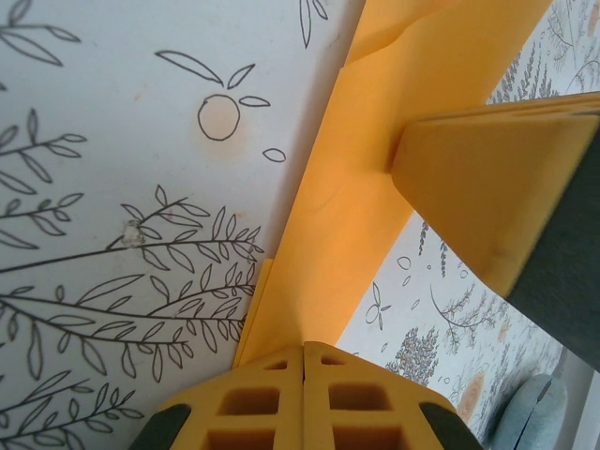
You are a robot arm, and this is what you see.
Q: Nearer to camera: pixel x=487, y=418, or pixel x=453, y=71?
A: pixel x=453, y=71
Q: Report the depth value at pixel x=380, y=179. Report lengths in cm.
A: 9.5 centimetres
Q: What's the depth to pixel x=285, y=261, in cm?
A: 8.3 centimetres
